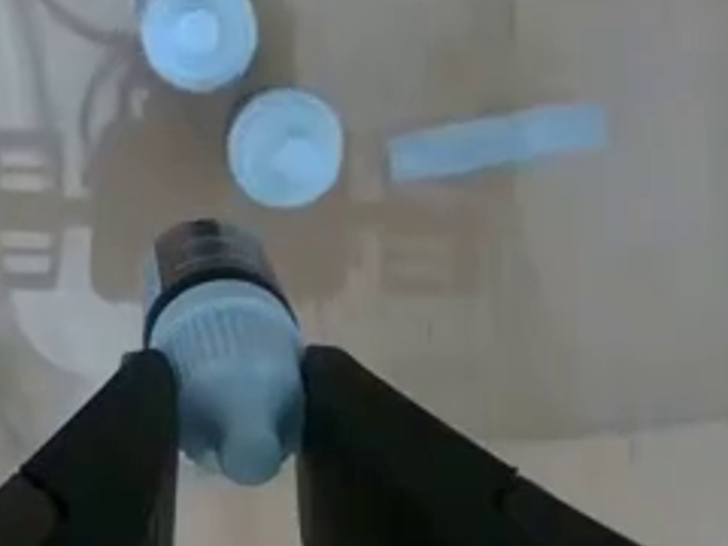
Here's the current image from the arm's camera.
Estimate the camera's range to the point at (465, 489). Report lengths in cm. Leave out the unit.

7.5

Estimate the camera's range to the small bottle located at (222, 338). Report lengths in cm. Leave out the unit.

10.3

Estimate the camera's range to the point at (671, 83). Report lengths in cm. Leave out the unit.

21.8

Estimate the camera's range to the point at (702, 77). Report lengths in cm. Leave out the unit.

21.9

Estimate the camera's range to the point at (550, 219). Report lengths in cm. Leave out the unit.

21.8

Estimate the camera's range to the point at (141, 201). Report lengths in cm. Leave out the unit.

20.3

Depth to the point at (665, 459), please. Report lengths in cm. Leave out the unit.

23.0

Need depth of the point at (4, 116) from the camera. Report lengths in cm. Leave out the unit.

19.6

